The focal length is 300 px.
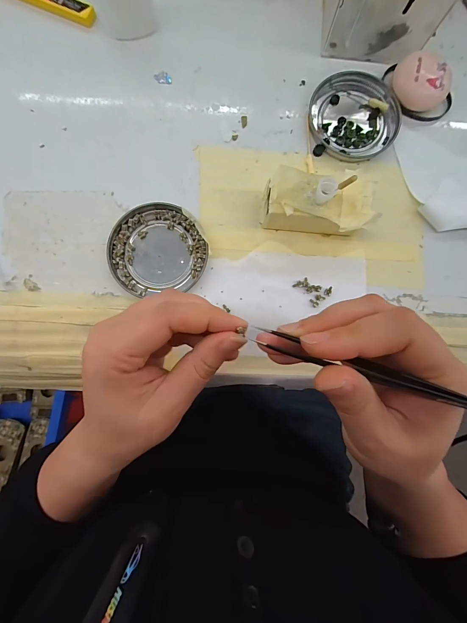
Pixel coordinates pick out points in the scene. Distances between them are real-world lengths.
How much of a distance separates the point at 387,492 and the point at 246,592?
0.455 ft

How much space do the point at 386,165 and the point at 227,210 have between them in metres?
0.147

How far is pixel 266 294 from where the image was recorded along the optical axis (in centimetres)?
25.1

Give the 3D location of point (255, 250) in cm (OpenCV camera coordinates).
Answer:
(1.9, -5.1, 25.3)

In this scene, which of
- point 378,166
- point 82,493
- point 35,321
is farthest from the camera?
point 378,166

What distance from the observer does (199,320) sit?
156 millimetres

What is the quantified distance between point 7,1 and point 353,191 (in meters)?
0.354

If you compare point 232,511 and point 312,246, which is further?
point 312,246

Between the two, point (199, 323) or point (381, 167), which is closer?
point (199, 323)

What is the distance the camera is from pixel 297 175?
8.80 inches

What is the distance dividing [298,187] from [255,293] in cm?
8.9

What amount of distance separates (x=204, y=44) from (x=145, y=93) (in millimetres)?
71

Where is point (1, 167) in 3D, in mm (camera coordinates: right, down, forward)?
(-198, -123, 256)

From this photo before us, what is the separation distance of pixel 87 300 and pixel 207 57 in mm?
243

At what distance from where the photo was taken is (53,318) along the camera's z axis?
0.238m

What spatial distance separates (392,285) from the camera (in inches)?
10.08

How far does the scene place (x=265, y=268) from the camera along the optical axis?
0.827 feet

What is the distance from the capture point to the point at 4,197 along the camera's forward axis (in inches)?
9.98

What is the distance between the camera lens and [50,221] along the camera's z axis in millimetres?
253

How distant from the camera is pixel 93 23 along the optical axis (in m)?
0.268

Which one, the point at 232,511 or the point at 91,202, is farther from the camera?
the point at 91,202

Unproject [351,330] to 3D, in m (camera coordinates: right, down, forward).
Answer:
(0.051, 0.008, 0.130)

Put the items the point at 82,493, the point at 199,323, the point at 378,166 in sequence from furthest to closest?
the point at 378,166 > the point at 82,493 > the point at 199,323
